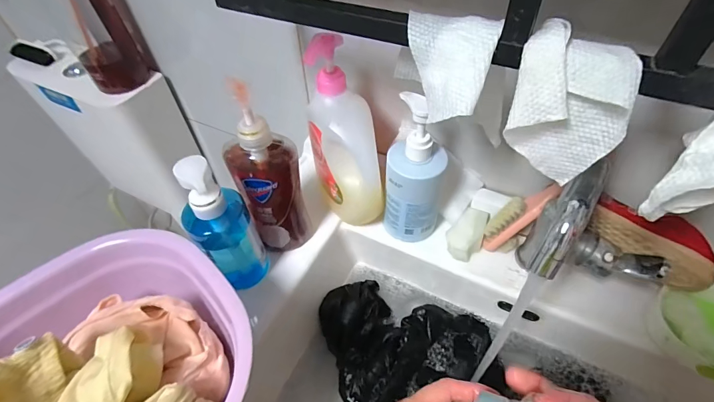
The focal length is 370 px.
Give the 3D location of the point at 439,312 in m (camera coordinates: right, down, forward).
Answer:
(0.115, 0.156, 0.517)

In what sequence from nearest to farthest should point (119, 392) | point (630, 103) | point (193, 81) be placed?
point (630, 103) → point (119, 392) → point (193, 81)

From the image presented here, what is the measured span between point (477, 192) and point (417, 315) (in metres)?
0.193

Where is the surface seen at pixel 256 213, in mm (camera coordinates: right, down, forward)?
(-123, 16, 456)

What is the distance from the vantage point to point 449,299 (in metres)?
0.541

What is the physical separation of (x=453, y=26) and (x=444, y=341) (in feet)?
1.307

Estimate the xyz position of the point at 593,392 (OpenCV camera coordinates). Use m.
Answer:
(0.294, 0.238, 0.459)

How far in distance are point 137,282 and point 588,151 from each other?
19.18 inches

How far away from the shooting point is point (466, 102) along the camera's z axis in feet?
0.923

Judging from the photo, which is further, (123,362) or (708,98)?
(123,362)

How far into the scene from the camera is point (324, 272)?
0.536 meters

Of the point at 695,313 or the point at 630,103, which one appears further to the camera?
the point at 695,313

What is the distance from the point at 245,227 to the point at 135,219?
104.6 cm

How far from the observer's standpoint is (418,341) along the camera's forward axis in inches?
19.22

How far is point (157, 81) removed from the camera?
697 mm

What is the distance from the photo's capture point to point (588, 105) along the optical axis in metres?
0.270

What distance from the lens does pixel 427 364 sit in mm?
489

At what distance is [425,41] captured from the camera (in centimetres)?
29.3

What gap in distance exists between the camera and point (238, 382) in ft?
1.006

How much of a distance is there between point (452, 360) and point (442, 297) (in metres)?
0.089

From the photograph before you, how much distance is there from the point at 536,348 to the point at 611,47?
39.5 cm

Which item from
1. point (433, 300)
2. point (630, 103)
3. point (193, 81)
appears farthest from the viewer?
point (193, 81)

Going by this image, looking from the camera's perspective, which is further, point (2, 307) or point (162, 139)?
point (162, 139)
